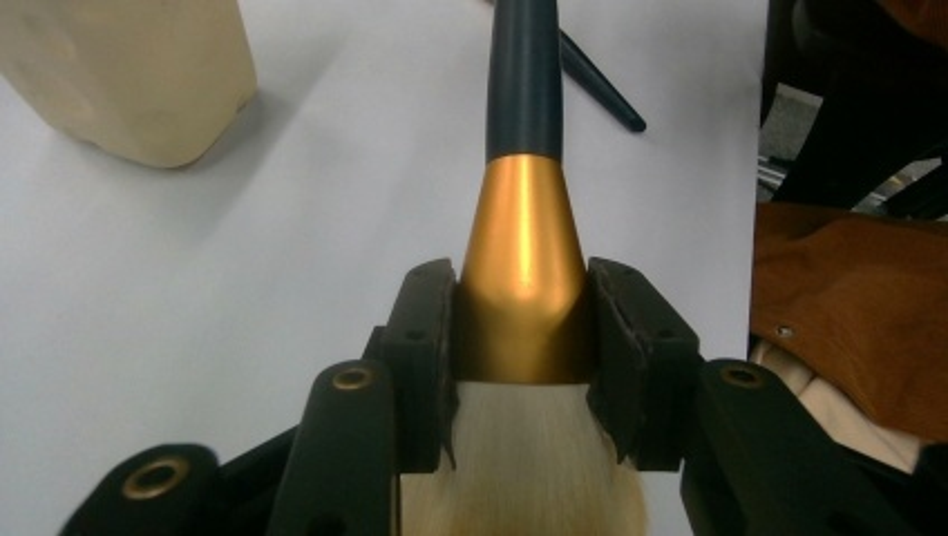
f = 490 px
the golden ferrule at pixel (x=522, y=342) breadth:
2 cm
3D dist the golden ferrule at pixel (x=522, y=342) to the makeup brush at pixel (x=537, y=483):
2 cm
the golden ferrule at pixel (x=522, y=342) estimated length:
4 cm
